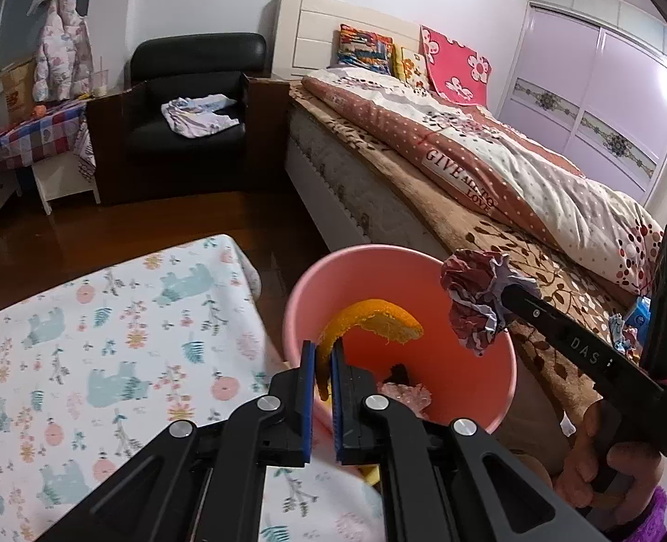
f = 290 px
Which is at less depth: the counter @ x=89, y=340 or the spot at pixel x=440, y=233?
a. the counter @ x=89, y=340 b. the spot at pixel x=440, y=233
a. the counter @ x=89, y=340
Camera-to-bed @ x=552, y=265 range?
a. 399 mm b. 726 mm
a. 399 mm
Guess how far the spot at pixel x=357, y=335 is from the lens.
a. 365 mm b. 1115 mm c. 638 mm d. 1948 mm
a. 365 mm
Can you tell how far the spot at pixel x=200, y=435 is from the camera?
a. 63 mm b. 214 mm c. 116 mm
a. 63 mm
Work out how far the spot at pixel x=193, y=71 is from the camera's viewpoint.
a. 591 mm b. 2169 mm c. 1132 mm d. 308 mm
c. 1132 mm
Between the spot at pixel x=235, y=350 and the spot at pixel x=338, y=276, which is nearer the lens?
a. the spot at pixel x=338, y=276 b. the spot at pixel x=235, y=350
b. the spot at pixel x=235, y=350
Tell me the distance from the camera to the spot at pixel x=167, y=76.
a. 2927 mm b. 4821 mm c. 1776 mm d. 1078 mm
d. 1078 mm
